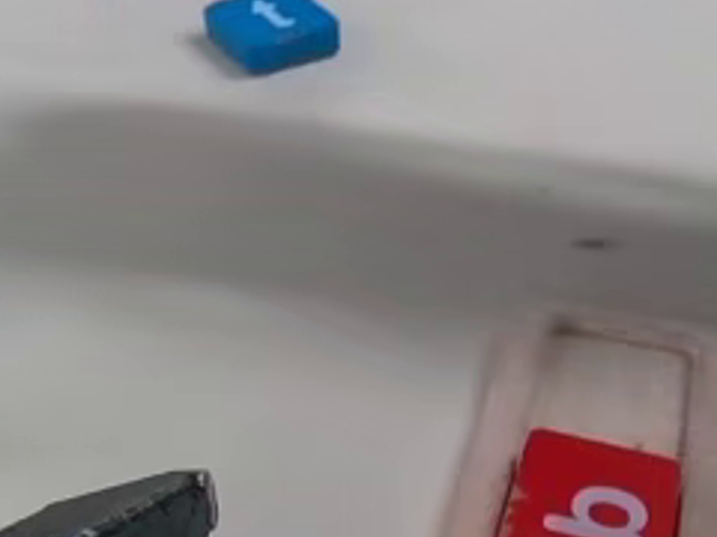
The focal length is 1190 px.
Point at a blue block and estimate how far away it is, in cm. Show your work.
Location: (273, 25)
Edges: (208, 50), (327, 10)
Size in the image = √((327 - 208)² + (50 - 10)²) = 126 px
Real size ≈ 3.8 cm
Distance = focal length × real size / size in the image = 1190 × 3.8 / 126 = 35.9 cm
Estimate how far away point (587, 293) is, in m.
0.280
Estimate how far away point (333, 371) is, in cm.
25.4
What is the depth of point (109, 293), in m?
0.264
